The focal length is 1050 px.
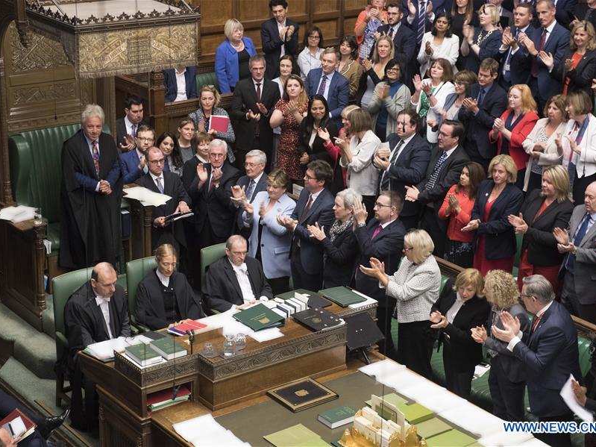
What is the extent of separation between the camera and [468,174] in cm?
746

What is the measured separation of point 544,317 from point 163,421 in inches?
85.0

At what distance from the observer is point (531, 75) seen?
29.4 ft

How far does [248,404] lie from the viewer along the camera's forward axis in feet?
18.7

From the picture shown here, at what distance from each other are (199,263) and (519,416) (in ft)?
10.4

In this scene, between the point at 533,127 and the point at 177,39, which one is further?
the point at 533,127

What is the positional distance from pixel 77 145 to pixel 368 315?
2.64m

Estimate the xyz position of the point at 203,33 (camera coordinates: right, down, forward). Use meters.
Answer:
(-0.97, -1.95, 10.79)

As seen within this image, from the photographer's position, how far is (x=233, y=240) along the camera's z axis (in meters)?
7.00

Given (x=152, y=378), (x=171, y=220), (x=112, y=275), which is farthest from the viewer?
(x=171, y=220)

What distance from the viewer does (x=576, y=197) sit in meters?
7.84

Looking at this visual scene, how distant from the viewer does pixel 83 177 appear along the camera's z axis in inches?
303

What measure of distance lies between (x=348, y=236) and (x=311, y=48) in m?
3.18

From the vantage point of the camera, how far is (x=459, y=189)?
766 centimetres

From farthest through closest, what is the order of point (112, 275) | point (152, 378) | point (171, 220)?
point (171, 220)
point (112, 275)
point (152, 378)

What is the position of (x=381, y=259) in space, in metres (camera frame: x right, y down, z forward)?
(0.56, 0.24, 7.02)

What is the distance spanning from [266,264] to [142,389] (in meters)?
2.39

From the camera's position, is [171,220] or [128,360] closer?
[128,360]

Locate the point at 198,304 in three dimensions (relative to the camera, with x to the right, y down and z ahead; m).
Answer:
(-0.66, 0.54, 7.02)

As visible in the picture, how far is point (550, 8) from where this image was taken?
8707 mm

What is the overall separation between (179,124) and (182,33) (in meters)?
2.19

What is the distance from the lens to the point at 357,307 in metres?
6.43

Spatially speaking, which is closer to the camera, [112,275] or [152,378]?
[152,378]
